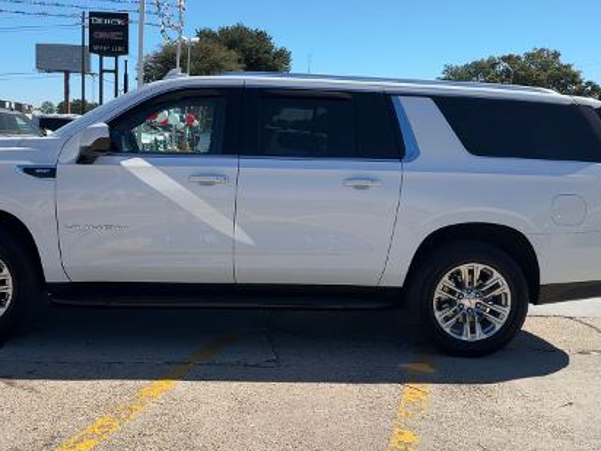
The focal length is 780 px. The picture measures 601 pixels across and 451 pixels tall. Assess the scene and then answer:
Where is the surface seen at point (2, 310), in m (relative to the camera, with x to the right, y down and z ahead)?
(-2.05, 0.58, 5.20)

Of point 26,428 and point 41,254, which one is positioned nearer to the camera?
point 26,428

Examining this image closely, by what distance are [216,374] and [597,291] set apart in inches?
110

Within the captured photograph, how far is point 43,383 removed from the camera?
4.68 metres

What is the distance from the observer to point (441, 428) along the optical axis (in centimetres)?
439

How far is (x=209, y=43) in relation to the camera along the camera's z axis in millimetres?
70009

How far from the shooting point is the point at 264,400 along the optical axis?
4.63 metres

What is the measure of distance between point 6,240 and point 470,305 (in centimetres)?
325

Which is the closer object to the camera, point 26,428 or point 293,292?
point 26,428

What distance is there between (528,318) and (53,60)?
77.8 m

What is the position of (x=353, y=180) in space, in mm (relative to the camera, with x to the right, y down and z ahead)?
(356, -306, 5296)

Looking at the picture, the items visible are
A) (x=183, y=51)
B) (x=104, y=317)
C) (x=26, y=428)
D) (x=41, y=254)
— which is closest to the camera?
(x=26, y=428)

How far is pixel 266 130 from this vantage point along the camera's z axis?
5352 millimetres

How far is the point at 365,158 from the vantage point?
17.7 feet

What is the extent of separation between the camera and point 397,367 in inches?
214

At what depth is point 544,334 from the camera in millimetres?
6524

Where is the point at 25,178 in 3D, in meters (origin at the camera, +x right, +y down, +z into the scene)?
(-1.83, -0.31, 5.06)

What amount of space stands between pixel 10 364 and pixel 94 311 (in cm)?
148

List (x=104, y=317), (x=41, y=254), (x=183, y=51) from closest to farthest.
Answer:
(x=41, y=254)
(x=104, y=317)
(x=183, y=51)

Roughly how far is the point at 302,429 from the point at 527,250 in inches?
91.6

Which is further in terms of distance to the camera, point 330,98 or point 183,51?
point 183,51

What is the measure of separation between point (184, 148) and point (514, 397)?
2673 mm

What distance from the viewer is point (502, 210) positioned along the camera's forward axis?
18.0 ft
